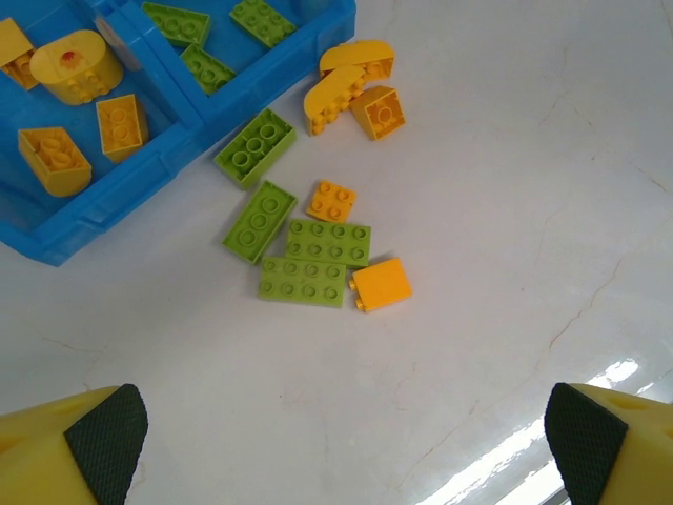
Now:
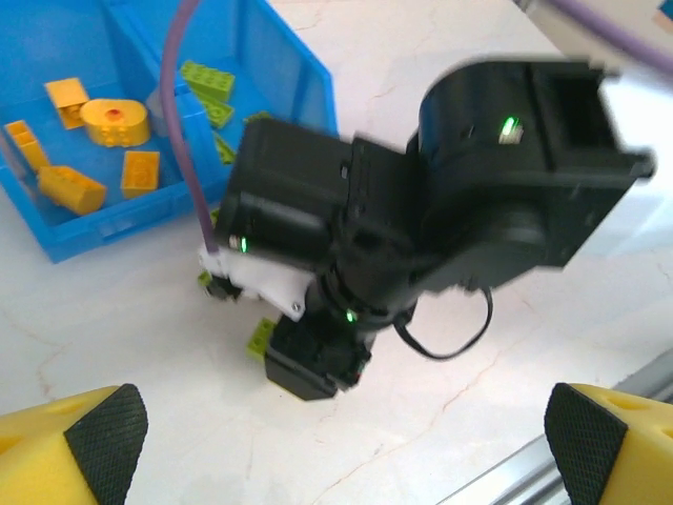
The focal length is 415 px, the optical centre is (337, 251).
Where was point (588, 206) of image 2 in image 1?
moved
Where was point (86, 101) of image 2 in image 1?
[32, 50]
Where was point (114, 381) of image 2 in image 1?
[161, 380]
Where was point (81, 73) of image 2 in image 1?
[14, 7]
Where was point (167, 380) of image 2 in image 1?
[217, 369]
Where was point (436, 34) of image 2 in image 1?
out of view
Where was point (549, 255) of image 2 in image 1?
moved
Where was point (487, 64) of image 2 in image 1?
moved
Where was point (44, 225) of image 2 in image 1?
[19, 234]
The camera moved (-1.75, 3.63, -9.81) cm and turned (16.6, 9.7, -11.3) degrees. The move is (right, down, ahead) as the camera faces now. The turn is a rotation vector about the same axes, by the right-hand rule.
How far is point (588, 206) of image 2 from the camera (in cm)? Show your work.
Match in image 1: it moved, so can't triangulate
Depth by eye ~ 13.9 cm
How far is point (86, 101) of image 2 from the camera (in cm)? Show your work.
Match in image 1: (32, 50)
Lens distortion: small
Without the rotation = (32, 50) rotated by (-16.6, -9.7, 11.3) degrees = (-8, 105)
Parallax in x = -8 - 86 = -94 px
Pixels from centre = -8 - 337 = -345 px
Depth = (focal length * move right - pixels from centre * move ahead) / parallax = (415 * (-1.75) - (-345) * (-9.81)) / (-94) = (-726.25 - 3384.45) / (-94) = -4110.7 / (-94) = 43.7 cm
